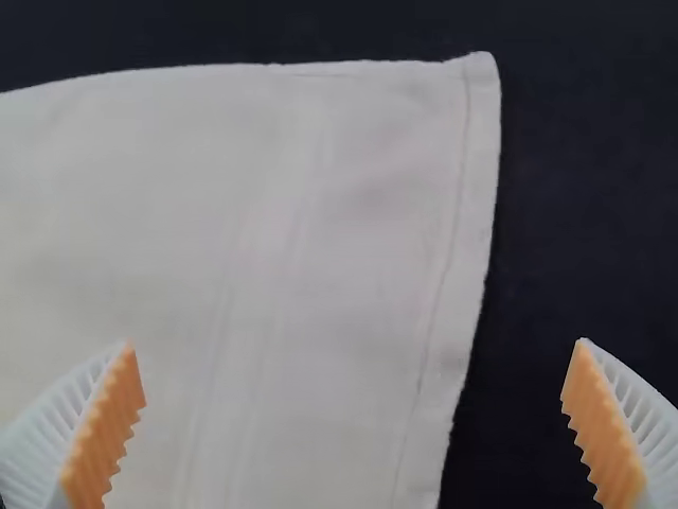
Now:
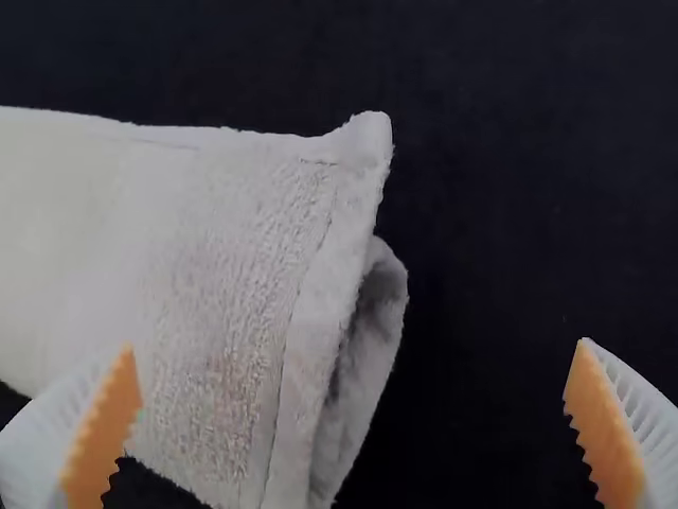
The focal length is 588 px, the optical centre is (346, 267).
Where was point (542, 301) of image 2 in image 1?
out of view
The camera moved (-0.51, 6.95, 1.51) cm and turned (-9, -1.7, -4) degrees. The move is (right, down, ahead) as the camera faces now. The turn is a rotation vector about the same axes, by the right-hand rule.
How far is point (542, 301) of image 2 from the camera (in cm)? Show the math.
In image 1: out of view, so can't triangulate
Estimated depth ≈ 14.7 cm
